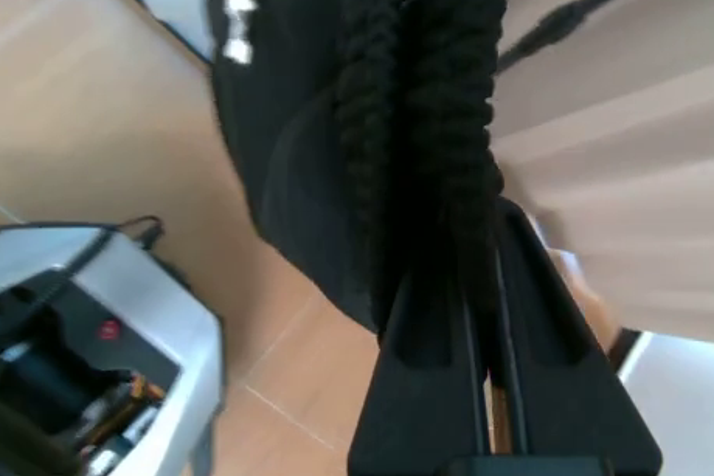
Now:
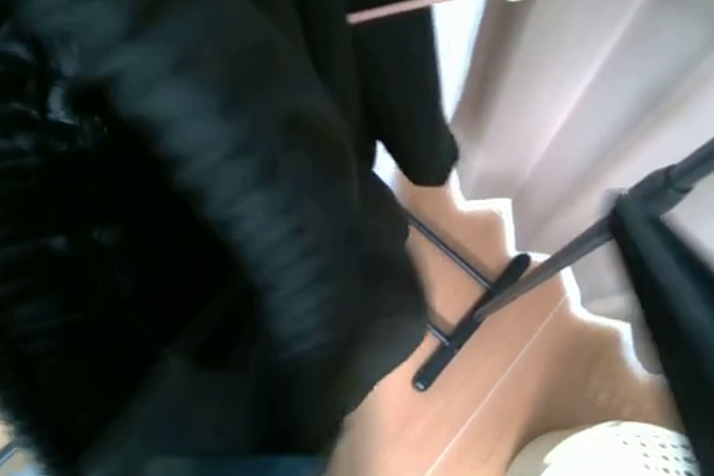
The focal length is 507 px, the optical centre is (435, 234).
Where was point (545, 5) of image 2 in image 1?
out of view
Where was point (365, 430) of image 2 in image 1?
[257, 256]
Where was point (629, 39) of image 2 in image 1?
out of view
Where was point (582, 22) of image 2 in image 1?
out of view
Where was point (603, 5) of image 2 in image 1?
out of view
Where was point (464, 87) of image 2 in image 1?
out of view
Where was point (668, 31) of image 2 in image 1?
out of view
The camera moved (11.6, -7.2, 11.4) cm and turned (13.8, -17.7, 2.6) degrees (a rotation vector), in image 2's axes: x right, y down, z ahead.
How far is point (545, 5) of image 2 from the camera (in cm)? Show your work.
Match in image 1: out of view, so can't triangulate
Estimated depth ≈ 59.3 cm
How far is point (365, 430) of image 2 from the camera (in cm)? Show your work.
Match in image 1: (257, 256)
Lens distortion: small
Corrected for the turn = (257, 256) rotated by (-13.8, 17.7, -2.6) degrees = (421, 383)
Disparity in x = 421 − 365 = 56 px
Pixels from centre = 421 − 435 = -14 px
Depth = (focal length × move right − pixels from centre × move ahead) ÷ disparity = (507 × 11.6 − (-14) × 11.4) ÷ 56 = (5881.2 − (-159.6)) ÷ 56 = 6040.8 ÷ 56 = 107.9 cm
